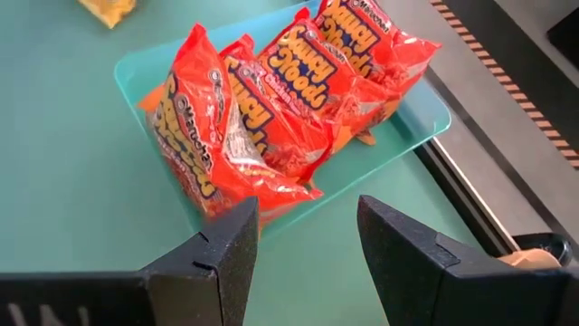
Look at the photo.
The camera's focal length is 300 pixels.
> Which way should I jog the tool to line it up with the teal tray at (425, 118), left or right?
right
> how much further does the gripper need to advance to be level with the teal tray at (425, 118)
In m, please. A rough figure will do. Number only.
0.21
